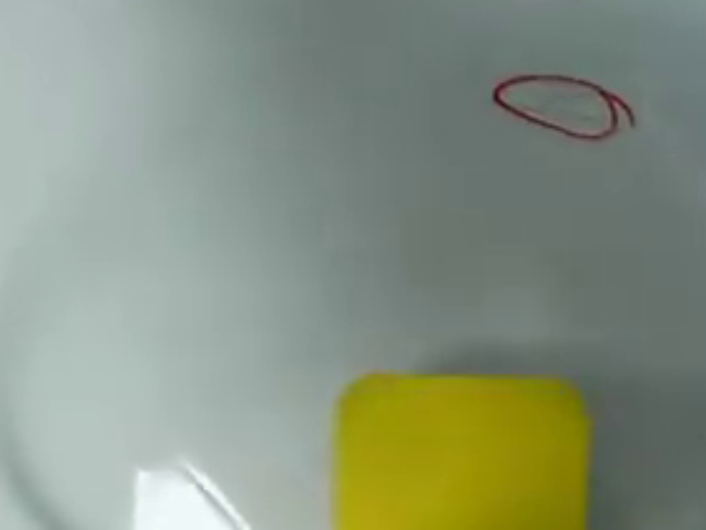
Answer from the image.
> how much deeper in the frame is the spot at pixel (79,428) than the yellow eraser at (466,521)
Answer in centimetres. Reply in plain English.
6 centimetres, approximately.
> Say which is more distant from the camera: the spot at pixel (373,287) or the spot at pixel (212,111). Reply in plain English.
The spot at pixel (212,111) is more distant.
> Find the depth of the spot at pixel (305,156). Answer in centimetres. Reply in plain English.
The spot at pixel (305,156) sits about 16 centimetres away.
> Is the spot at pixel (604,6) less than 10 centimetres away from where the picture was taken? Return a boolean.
False
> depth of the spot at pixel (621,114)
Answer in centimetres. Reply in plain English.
The spot at pixel (621,114) sits about 15 centimetres away.
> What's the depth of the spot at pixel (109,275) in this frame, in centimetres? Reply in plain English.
Depth: 16 centimetres.
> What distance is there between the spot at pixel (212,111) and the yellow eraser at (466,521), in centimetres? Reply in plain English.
approx 15 centimetres
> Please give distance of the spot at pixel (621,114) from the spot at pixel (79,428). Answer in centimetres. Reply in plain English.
Looks like 19 centimetres.
